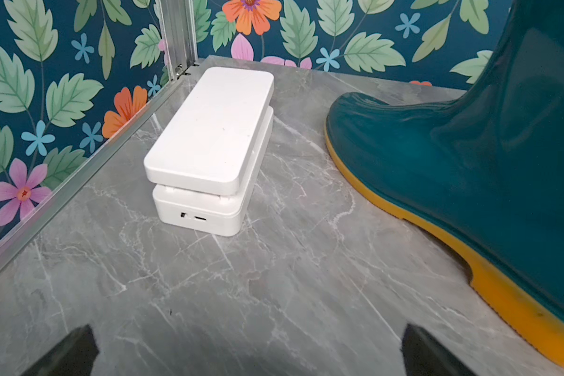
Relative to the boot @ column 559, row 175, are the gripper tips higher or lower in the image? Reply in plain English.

The gripper tips are lower in the image.

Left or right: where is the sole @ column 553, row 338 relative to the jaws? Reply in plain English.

The sole @ column 553, row 338 lies to the gripper's right.

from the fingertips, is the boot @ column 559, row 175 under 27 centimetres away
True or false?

true

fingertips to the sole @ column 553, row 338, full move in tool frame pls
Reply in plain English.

Move 15.7 centimetres to the right, 6.4 centimetres down and 4.7 centimetres forward.

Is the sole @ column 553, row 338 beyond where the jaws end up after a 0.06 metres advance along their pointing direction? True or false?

false

